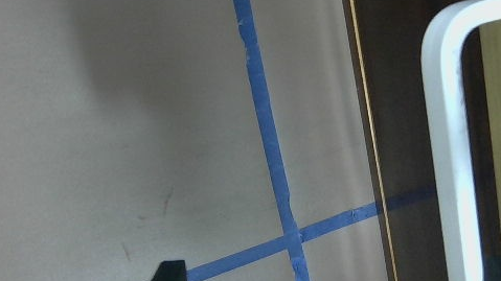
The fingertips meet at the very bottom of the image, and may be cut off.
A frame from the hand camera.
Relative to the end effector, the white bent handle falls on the right.
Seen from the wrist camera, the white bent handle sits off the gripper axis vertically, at 8.0 cm up.
